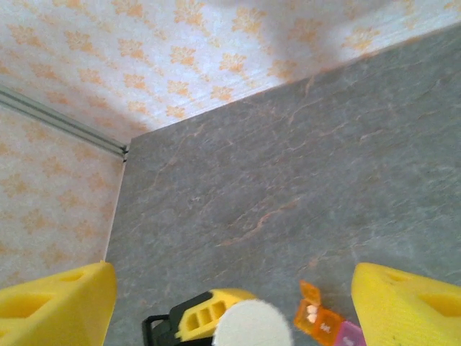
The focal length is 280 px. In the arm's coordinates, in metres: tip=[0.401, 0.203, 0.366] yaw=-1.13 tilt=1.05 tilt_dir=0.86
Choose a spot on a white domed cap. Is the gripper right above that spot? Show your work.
White domed cap: pixel (252, 322)
Spot straight below the gripper: (395, 299)
Offset right in the picture ≈ -0.033 m
Offset up in the picture ≈ -0.016 m
Picture right, in the arm's axes = (cos(yaw), sin(yaw)) = (cos(-1.13), sin(-1.13)) = (0.427, -0.904)
Picture up, in the arm's axes = (-sin(yaw), cos(yaw)) = (0.904, 0.427)
Move = offset right × picture right + offset up × picture up = -0.033 × (0.427, -0.904) + (-0.016) × (0.904, 0.427) = (-0.029, 0.023) m
Goal = tip + move = (0.401, 0.203) + (-0.029, 0.023) = (0.372, 0.226) m
Distance to move = √((-0.029)² + 0.023²) = 0.037 m
Lined up (within 0.02 m)? 0.037 ≥ 0.02, so no
